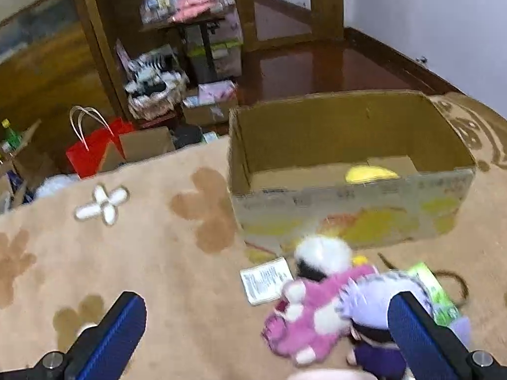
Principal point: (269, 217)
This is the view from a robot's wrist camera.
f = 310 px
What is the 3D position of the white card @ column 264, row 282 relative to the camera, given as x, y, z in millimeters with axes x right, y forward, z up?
(-3, 315, -77)
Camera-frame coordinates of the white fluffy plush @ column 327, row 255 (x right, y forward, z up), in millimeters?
(56, 282, -44)
